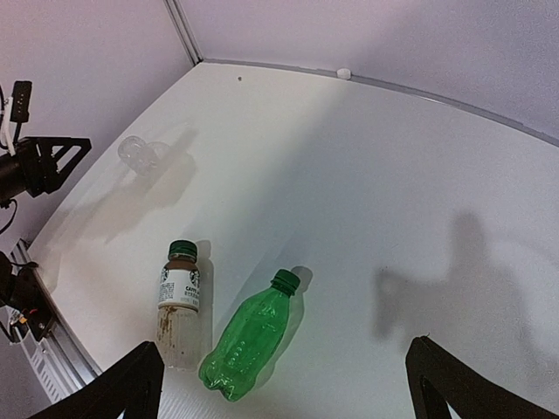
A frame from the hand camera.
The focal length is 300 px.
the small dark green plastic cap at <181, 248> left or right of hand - left
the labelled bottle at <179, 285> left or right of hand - left
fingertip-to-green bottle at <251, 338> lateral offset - left 1.2 inches
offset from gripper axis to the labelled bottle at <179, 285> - left 4.9 inches; down 5.7 inches
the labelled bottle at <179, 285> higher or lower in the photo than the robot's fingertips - higher
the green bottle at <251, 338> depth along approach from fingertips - 5.7 inches
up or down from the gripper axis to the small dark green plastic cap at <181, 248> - down
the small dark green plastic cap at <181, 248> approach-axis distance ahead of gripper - 10.4 inches
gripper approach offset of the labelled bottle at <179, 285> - 8.3 inches
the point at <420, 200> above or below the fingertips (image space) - above
